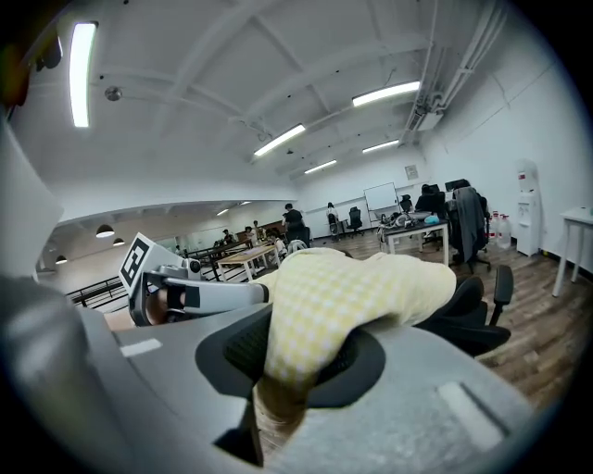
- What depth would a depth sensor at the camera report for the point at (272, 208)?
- The range from the camera to the point at (272, 208) is 5.56 metres.
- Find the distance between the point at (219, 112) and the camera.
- The distance from the camera to the point at (219, 112) is 1.94 metres.
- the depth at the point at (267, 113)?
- The point at (267, 113) appears at a camera distance of 2.38 metres.
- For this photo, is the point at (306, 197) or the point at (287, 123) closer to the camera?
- In the comparison between the point at (306, 197) and the point at (287, 123), the closer to the camera is the point at (287, 123).
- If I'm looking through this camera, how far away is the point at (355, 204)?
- From where the picture was taken, the point at (355, 204) is about 5.12 metres away.
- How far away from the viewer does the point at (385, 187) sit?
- The point at (385, 187) is at a depth of 4.45 metres.
